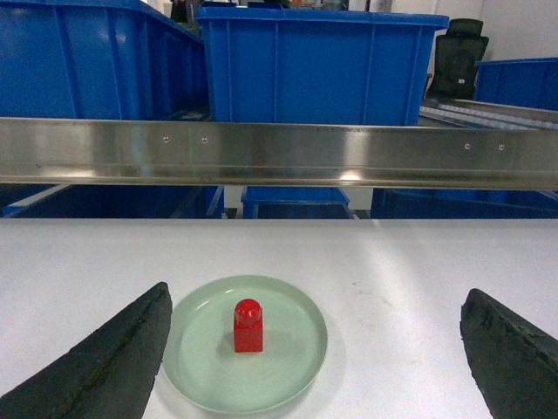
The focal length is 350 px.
For the red block @ 248,326, give the up-or-down offset from the gripper's boresight in the wrist image. Roughly is fine. Use a full sentence.
Measured in the wrist cam image, the red block @ 248,326's vertical distance from the end effector's aim line is 0.21 m down.
what sideways move puts the gripper in line with the red block @ 248,326? Roughly is fine. Use a full sentence.
The left-right offset of the red block @ 248,326 with respect to the end effector is 0.05 m left.
How far must I push the gripper forward so the fingertips line up with the red block @ 248,326? Roughly is fine. Use a full sentence.
Projected onto the approach axis, the distance from the fingertips to the red block @ 248,326 comes to 0.18 m.
